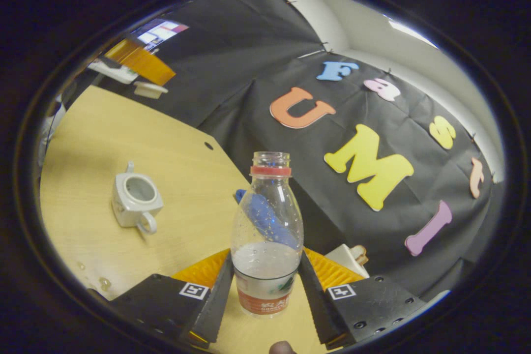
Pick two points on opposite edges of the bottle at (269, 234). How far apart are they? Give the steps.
True span ≈ 5.2 cm
Endpoints: (232, 231), (303, 237)
Span in the image = √((303 - 232)² + (237 - 231)²) = 71 px
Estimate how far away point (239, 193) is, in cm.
46.5
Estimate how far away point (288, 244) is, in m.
0.11
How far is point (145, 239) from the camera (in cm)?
15.4
